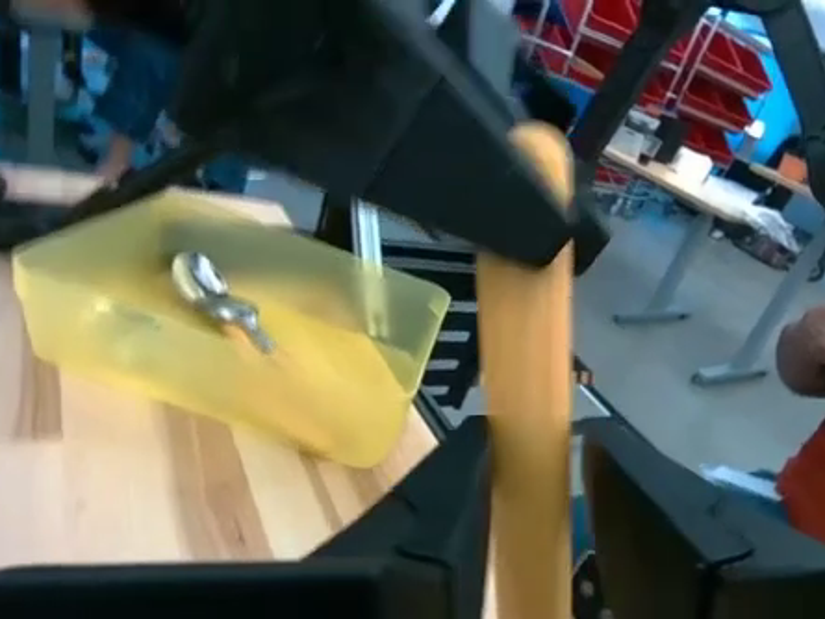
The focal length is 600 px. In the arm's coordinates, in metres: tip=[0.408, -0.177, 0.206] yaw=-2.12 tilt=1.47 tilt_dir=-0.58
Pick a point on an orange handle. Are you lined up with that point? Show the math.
Orange handle: at (531, 401)
Going straight down, the gripper lands: below the image
Error right in the image: about -0.006 m
Error up in the image: about -0.009 m (as if seen from straight overhead; perspective puts the point's pixel above the landing spot)
Image right, in the arm's axes = (cos(yaw), sin(yaw)) = (cos(-2.12), sin(-2.12)) = (-0.522, -0.853)
Image up, in the arm's axes = (-sin(yaw), cos(yaw)) = (0.853, -0.522)
Move = error right * image right + error up * image up = -0.006 * (-0.522, -0.853) + (-0.009) * (0.853, -0.522) = (-0.005, 0.010) m
Goal = tip + move = (0.408, -0.177) + (-0.005, 0.010) = (0.403, -0.167) m
Length of the move = sqrt((-0.005)^2 + 0.010^2) = 0.011 m
Lined up (within 0.02 m)? 0.011 < 0.02, so yes
